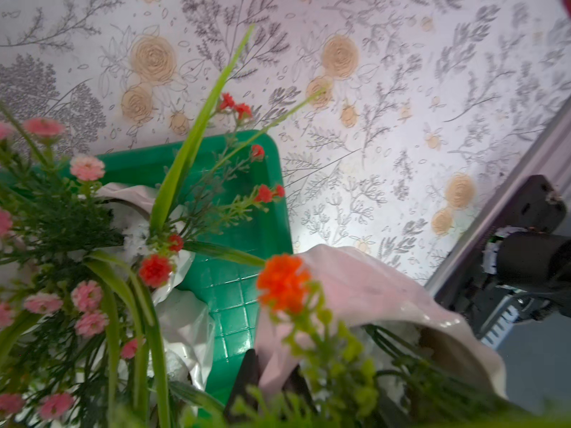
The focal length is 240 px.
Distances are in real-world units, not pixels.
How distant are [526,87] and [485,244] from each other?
0.18m

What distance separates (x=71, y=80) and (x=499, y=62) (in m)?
0.45

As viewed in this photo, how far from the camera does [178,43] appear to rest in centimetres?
21.8

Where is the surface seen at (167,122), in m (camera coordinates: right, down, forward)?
(-0.111, -0.080, 0.220)

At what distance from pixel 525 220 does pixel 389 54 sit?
0.835 ft

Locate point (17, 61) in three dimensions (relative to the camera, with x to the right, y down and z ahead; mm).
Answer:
(-223, -119, 191)

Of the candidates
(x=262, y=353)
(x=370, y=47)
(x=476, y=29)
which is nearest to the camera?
(x=262, y=353)

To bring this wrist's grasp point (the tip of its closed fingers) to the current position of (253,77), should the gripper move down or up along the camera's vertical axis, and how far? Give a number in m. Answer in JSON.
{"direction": "up", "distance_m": 0.177}

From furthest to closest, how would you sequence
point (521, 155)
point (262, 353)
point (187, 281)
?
point (521, 155), point (187, 281), point (262, 353)

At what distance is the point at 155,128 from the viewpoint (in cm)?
21.8

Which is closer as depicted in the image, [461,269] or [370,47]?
[370,47]

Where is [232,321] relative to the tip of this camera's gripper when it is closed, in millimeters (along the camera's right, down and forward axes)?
(-51, 53, 153)

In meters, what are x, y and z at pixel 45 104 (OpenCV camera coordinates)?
(-0.206, -0.088, 0.197)

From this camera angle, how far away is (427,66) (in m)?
0.28

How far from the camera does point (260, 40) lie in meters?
0.23

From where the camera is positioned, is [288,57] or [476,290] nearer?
[288,57]

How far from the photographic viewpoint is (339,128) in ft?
0.85

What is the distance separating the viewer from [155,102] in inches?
8.53

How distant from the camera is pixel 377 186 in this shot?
0.898 feet

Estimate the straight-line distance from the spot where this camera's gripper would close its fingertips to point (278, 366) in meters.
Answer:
0.02

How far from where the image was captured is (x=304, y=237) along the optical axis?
10.19 inches

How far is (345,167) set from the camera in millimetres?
263

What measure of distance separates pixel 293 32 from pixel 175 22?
4.33 inches

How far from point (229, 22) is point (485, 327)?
0.44 m

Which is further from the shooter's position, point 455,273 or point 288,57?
point 455,273

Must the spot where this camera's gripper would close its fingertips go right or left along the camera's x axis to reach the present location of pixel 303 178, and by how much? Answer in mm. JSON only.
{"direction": "right", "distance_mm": 22}

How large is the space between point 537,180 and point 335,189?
0.26 meters
